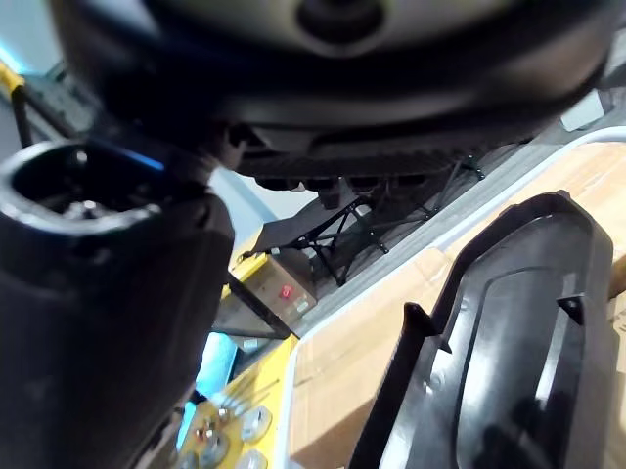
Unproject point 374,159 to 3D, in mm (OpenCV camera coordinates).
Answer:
(12, -18, 66)

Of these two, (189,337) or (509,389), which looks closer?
(189,337)

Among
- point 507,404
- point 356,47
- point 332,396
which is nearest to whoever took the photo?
point 356,47

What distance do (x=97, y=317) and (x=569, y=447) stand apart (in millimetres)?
178

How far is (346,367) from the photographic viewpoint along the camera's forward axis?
12.64 inches

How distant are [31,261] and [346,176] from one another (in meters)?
0.060

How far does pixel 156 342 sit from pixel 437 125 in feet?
0.217

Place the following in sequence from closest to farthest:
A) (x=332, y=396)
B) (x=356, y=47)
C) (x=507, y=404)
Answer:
(x=356, y=47) < (x=507, y=404) < (x=332, y=396)

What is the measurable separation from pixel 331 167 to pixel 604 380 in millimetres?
186

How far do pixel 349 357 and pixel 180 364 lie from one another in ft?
0.971

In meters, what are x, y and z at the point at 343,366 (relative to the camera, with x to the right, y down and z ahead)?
(0.026, 0.140, 0.325)

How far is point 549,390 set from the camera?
0.477 feet

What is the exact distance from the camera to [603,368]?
5.88 inches

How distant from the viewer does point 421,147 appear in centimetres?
6.1

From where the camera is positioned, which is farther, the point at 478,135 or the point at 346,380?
the point at 346,380

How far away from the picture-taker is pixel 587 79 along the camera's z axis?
49 mm

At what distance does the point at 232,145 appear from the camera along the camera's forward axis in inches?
2.37

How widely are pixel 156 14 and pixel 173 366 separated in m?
0.061

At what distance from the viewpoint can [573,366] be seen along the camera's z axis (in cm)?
14.7

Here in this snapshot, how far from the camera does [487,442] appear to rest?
0.502 feet

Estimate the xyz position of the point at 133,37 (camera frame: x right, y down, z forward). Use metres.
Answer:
(-0.027, -0.030, 0.042)

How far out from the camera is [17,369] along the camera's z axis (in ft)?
0.135

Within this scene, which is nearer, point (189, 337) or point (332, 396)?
point (189, 337)
